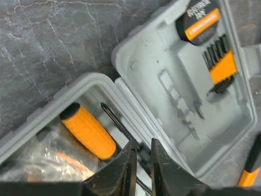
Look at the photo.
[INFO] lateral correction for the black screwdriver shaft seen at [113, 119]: left
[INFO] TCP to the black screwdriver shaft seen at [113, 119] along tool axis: 40 mm
